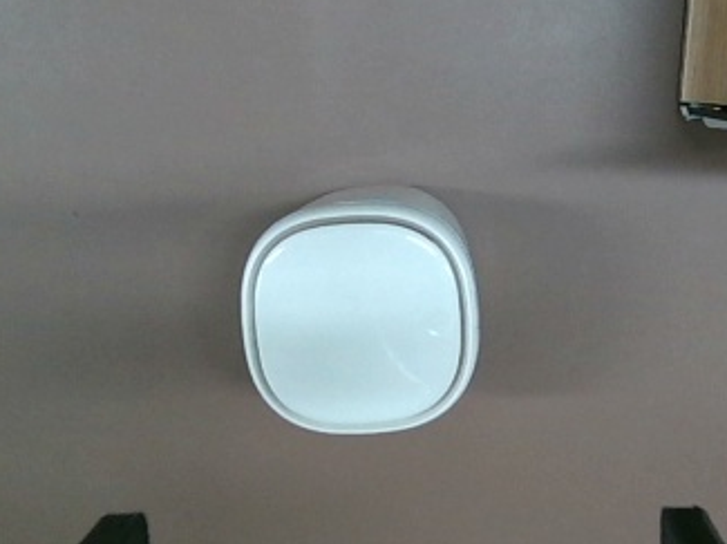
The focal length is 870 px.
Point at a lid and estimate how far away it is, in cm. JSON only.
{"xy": [356, 325], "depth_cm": 48.4}
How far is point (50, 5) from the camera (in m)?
0.594
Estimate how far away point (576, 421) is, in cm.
63.5
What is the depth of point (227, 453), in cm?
64.2
